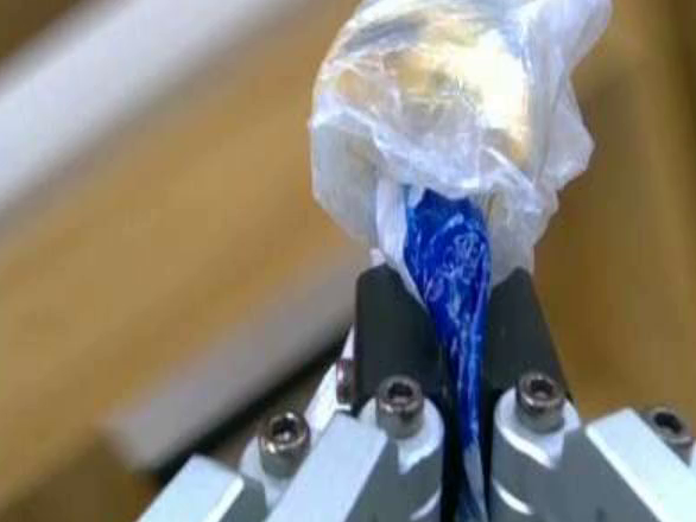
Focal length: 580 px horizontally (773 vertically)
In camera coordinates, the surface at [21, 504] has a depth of 0.347 meters.
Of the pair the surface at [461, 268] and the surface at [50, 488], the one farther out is the surface at [50, 488].
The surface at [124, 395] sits 0.335 meters from the camera.
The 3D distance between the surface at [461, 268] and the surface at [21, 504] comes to 0.331 meters.
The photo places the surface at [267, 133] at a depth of 0.302 meters.
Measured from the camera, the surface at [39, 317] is 0.318 meters away.
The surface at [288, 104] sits 0.298 meters from the camera.
